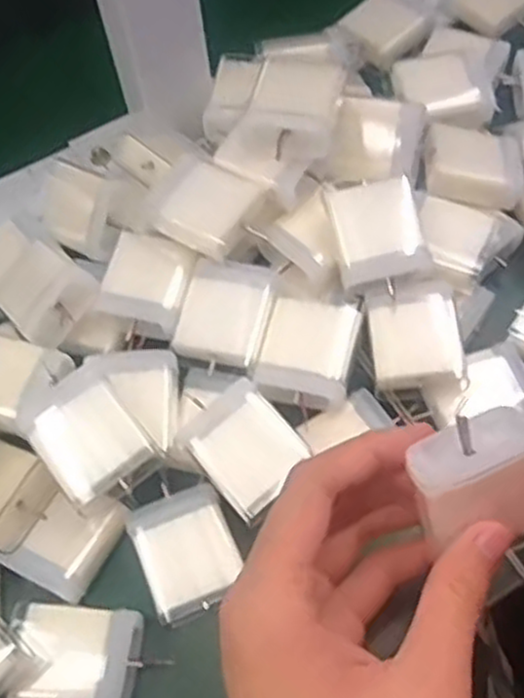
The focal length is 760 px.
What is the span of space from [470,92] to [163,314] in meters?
0.20

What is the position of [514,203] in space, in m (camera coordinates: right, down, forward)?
(0.130, -0.074, 0.393)

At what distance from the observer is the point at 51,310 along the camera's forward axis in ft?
1.19

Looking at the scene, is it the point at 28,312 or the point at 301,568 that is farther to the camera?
the point at 28,312

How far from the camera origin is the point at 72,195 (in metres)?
0.41

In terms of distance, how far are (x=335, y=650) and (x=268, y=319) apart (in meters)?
0.17

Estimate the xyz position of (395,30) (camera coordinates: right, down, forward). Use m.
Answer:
(0.080, -0.189, 0.466)

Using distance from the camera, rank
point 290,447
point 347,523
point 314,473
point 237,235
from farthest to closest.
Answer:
point 237,235
point 290,447
point 347,523
point 314,473

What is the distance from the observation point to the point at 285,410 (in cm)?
34.4

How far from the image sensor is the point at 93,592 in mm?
330

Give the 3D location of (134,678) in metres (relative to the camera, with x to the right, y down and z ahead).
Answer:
(-0.052, 0.135, 0.305)

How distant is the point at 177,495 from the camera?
0.34 meters

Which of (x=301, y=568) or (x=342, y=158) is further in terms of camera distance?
(x=342, y=158)

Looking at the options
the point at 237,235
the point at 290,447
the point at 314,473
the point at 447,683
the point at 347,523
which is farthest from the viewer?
the point at 237,235

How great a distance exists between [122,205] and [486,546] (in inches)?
9.94

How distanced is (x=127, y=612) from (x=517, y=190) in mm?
277

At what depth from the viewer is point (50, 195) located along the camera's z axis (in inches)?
16.43

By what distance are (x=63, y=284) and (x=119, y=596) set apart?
0.475 feet

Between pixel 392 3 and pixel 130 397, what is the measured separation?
303 mm

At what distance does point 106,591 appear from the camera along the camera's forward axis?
331 millimetres

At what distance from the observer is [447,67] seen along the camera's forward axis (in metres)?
0.42

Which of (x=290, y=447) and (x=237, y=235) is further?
(x=237, y=235)

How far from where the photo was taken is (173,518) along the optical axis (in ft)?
1.07
